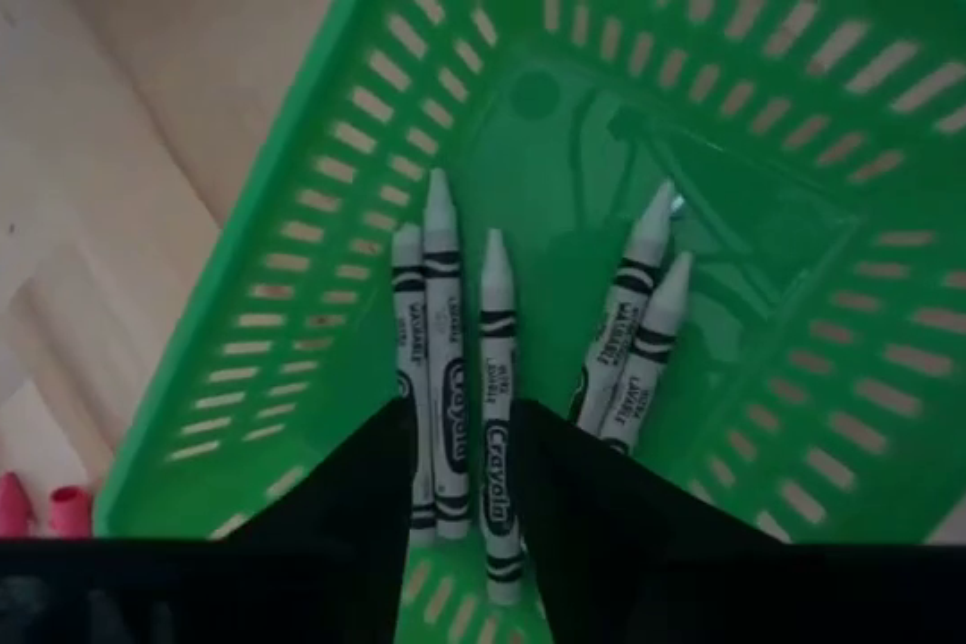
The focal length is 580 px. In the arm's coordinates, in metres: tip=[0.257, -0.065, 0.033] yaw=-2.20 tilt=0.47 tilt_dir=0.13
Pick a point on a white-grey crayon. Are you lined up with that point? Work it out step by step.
White-grey crayon: at (499, 312)
Spot straight below the gripper: (500, 403)
Gap right in the image ≈ 0.000 m
Gap up in the image ≈ 0.022 m
Image right, in the arm's axes = (cos(yaw), sin(yaw)) = (cos(-2.20), sin(-2.20)) = (-0.589, -0.808)
Image up, in the arm's axes = (-sin(yaw), cos(yaw)) = (0.808, -0.589)
Move = gap right × image right + gap up × image up = 0.000 × (-0.589, -0.808) + 0.022 × (0.808, -0.589) = (0.018, -0.013) m
Target = tip + move = (0.257, -0.065) + (0.018, -0.013) = (0.275, -0.078) m
Distance to move = √(0.018² + (-0.013)²) = 0.022 m
Lined up (within 0.02 m)? 0.022 ≥ 0.02, so no
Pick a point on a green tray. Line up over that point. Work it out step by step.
Green tray: at (789, 104)
Spot straight below the gripper: (500, 403)
Gap right in the image ≈ 0.061 m
Gap up in the image ≈ 0.066 m
Image right, in the arm's axes = (cos(yaw), sin(yaw)) = (cos(-2.20), sin(-2.20)) = (-0.589, -0.808)
Image up, in the arm's axes = (-sin(yaw), cos(yaw)) = (0.808, -0.589)
Move = gap right × image right + gap up × image up = 0.061 × (-0.589, -0.808) + 0.066 × (0.808, -0.589) = (0.017, -0.088) m
Target = tip + move = (0.257, -0.065) + (0.017, -0.088) = (0.274, -0.153) m
Distance to move = √(0.017² + (-0.088)²) = 0.090 m
Lined up to begin with (within 0.02 m)? 0.090 ≥ 0.02, so no
